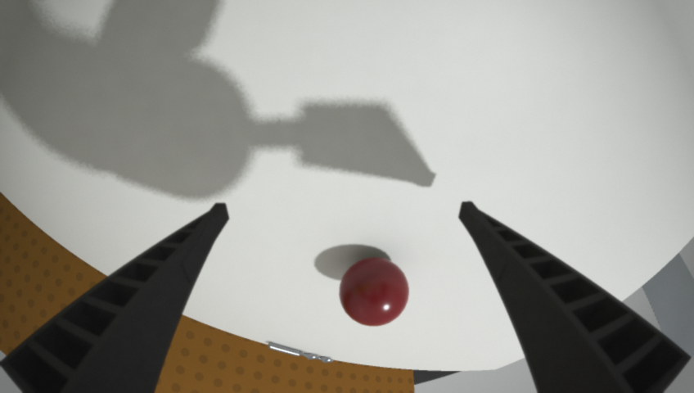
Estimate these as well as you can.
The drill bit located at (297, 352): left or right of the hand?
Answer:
left
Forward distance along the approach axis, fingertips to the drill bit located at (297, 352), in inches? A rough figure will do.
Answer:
3 in
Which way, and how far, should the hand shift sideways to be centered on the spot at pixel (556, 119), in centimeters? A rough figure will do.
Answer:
10 cm right
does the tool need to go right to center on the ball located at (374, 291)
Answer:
yes
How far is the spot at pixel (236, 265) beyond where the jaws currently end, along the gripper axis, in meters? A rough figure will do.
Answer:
0.04 m
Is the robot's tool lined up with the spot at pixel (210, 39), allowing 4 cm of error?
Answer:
no
